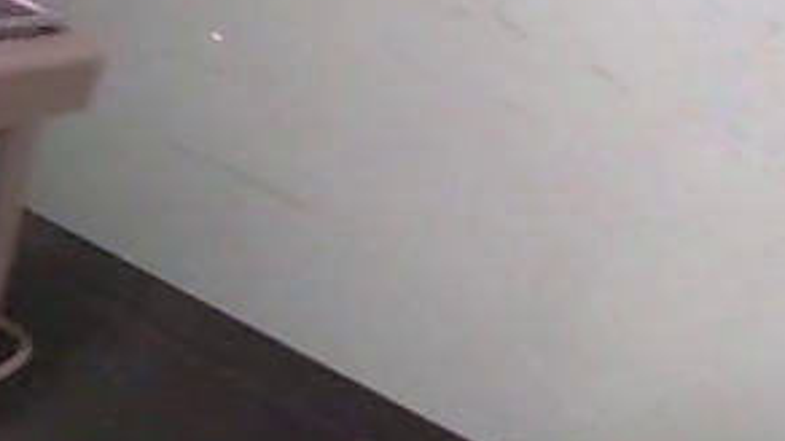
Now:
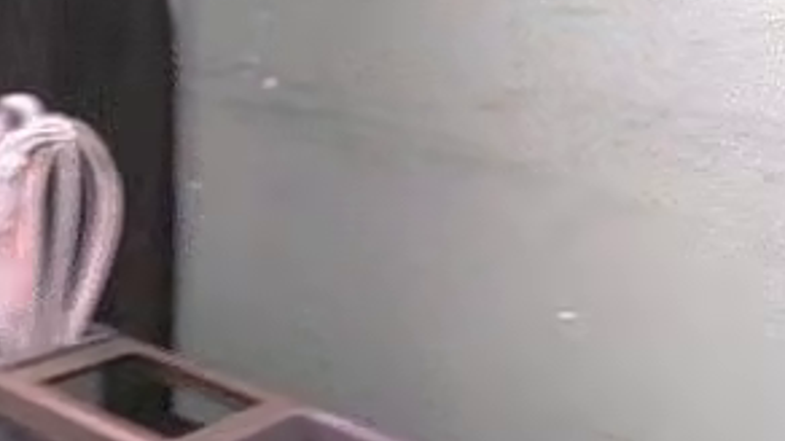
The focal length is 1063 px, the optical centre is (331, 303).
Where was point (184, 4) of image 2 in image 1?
out of view
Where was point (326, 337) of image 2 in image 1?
out of view
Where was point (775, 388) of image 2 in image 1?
[411, 146]
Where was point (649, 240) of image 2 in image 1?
out of view
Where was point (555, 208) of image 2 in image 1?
out of view
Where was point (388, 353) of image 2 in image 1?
hidden
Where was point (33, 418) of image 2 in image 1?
out of view
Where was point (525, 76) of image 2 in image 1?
out of view
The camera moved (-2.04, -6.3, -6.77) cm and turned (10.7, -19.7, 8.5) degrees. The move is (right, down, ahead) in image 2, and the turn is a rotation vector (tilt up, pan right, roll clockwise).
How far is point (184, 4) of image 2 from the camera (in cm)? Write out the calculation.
Match in image 1: out of view, so can't triangulate
Estimated depth ≈ 102.2 cm
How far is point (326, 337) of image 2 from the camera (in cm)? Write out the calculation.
Match in image 1: out of view, so can't triangulate
Estimated depth ≈ 101.4 cm
